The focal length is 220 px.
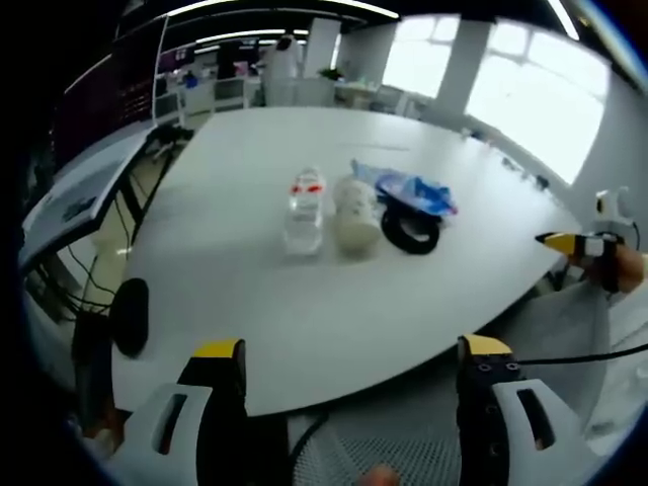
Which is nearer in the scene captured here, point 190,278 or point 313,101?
point 190,278

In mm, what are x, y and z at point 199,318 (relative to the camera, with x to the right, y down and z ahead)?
(-163, 77, 191)

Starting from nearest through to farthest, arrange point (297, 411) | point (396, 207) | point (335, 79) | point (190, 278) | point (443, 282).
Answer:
point (297, 411) < point (190, 278) < point (443, 282) < point (396, 207) < point (335, 79)

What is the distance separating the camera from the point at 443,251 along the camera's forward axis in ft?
1.099

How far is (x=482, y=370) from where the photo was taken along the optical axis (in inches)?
2.71

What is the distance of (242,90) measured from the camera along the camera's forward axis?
1778 millimetres

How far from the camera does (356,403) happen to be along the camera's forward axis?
171mm

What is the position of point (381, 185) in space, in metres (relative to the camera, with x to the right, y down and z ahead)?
(0.071, -0.126, 0.412)

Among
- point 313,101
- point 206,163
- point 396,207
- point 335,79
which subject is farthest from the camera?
point 335,79

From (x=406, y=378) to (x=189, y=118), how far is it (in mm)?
4987

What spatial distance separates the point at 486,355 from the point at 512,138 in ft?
9.422

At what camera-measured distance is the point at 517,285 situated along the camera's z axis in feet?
1.031

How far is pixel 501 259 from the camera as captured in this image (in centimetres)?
35.4

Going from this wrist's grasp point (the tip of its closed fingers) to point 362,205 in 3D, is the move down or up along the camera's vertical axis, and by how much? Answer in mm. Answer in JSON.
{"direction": "up", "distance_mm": 108}

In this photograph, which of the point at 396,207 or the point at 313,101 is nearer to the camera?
the point at 396,207

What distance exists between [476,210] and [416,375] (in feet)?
1.438

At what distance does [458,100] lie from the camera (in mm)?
2206

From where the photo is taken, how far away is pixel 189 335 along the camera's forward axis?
0.572 feet

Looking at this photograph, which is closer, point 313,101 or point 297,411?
point 297,411

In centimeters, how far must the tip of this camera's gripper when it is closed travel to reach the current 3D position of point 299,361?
9.7

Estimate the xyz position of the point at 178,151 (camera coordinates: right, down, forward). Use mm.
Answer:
(-2250, -1318, 2021)

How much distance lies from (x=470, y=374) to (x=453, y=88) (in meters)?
3.536

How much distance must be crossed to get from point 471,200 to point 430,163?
19.6 cm

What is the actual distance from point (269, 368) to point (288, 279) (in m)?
0.107

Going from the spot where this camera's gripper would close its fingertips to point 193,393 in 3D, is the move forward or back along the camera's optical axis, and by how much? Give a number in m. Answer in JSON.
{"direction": "back", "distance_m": 0.072}

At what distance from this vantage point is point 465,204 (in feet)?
1.556

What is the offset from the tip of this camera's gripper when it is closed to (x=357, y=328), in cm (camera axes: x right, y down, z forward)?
(1.6, 3.6, 9.9)
